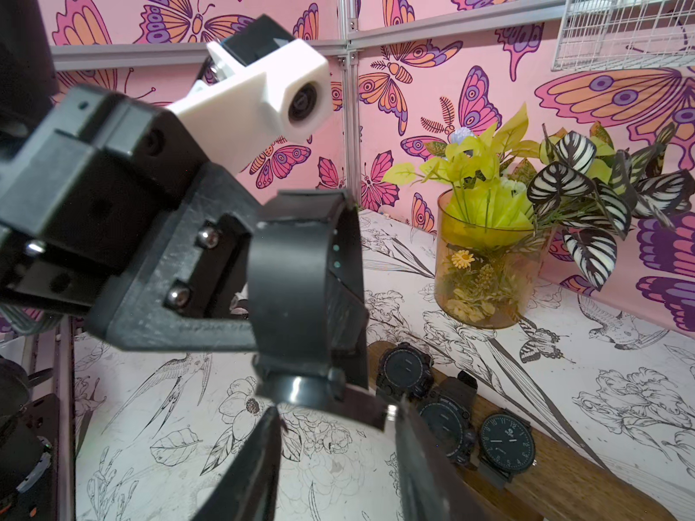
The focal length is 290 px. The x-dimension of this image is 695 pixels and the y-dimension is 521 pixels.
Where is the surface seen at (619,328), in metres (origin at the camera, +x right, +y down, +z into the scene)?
(0.405, 0.094, 0.453)

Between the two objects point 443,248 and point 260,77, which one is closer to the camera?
point 260,77

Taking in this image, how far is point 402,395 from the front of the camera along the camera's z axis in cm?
27.9

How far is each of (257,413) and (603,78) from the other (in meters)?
0.65

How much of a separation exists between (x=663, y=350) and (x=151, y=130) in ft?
2.00

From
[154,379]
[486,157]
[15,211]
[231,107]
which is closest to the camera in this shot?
[15,211]

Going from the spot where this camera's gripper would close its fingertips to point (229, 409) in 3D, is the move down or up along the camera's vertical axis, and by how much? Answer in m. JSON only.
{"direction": "down", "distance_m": 0.129}

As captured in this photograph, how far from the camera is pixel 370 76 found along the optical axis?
0.72 m

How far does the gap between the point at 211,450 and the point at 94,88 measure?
36.5 centimetres

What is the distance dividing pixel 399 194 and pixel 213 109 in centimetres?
71.1

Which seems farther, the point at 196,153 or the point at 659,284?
the point at 659,284

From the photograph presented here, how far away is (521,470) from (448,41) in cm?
64.0

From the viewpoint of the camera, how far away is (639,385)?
378 mm

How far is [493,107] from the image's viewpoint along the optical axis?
54.9cm

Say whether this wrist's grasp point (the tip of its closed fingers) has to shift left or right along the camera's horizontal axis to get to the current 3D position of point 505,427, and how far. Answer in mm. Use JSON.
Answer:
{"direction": "right", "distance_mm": 134}

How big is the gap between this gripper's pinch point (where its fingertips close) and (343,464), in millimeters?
270

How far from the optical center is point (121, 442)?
344mm

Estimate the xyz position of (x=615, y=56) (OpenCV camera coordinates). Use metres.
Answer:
(0.363, -0.258, 0.406)

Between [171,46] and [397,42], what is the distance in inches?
17.08

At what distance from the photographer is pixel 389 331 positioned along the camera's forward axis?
0.47 m

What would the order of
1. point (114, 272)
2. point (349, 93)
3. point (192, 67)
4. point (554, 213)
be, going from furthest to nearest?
point (349, 93), point (192, 67), point (554, 213), point (114, 272)

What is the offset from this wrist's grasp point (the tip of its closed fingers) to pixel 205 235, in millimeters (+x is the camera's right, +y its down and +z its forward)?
(-46, -57, 3)

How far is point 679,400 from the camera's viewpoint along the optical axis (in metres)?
0.36

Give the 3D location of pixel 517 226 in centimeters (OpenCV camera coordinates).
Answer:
(21.0, -3.9, 37.0)

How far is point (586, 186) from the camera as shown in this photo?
0.28 metres

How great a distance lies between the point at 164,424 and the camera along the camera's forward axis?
1.183ft

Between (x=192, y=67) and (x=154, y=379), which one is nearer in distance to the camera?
(x=154, y=379)
